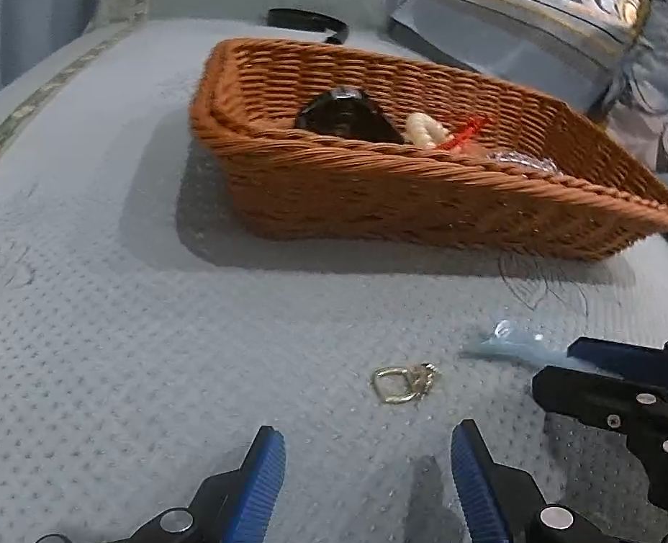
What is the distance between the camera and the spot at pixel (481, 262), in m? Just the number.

0.224

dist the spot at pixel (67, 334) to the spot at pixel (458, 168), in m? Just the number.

0.162

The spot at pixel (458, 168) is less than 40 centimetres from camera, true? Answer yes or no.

Yes

